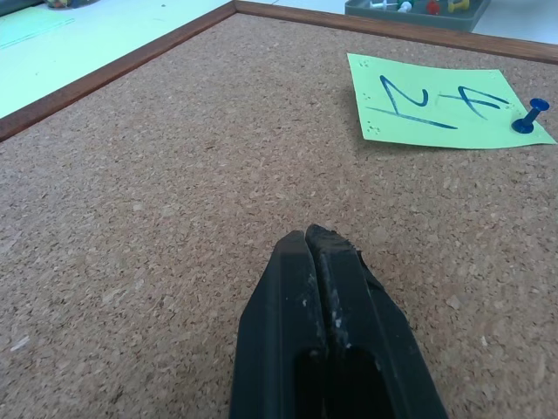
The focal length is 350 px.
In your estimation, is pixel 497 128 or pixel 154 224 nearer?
pixel 154 224

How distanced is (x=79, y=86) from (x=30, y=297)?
0.453ft

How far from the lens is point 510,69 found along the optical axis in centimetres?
17.2

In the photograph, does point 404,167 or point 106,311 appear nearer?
point 106,311

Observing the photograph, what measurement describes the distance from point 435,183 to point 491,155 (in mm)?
28

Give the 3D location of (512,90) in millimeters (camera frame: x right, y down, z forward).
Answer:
(108, -56, 157)

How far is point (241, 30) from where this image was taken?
0.775 feet

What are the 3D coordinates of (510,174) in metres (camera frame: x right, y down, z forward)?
(0.083, -0.013, 0.122)

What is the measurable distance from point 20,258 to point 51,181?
0.039 meters

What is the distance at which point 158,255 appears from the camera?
11.1cm

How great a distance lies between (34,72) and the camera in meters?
0.247

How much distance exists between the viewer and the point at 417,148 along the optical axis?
136mm

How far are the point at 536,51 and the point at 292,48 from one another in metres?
0.131

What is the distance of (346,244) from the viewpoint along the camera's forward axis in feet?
0.279

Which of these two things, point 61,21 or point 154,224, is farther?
point 61,21

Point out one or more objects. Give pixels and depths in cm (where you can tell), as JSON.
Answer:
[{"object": "tray", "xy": [410, 13]}, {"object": "dark blue pushpin", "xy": [529, 120], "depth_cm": 13.3}]

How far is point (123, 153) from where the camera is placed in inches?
5.89

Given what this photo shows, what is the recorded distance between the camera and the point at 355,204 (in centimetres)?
11.9
